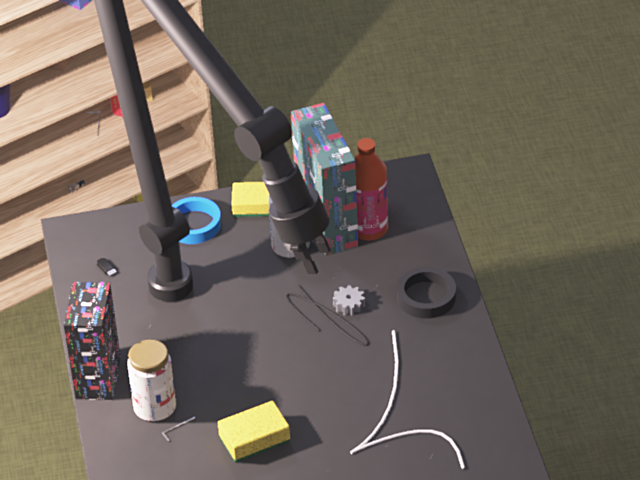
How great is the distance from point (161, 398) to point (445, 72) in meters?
1.991

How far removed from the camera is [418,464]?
3.733 metres

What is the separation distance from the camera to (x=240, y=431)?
3.746 meters

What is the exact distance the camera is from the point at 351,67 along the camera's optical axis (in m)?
5.604

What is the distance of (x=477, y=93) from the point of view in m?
5.518

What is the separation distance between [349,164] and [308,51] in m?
1.730

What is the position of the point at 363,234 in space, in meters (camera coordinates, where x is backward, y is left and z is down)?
(-4.100, -0.076, -0.010)

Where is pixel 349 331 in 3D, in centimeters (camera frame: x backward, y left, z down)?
(-395.0, -5.0, 15.4)

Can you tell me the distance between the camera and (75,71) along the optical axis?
492.8cm

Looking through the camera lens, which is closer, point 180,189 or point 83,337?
point 83,337

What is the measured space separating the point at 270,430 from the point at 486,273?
4.685ft

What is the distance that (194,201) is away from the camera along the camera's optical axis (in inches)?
163.93

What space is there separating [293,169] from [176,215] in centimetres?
47.6

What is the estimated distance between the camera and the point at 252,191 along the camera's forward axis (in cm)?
416.3

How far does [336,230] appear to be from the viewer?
405.1cm

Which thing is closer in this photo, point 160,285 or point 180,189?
point 160,285
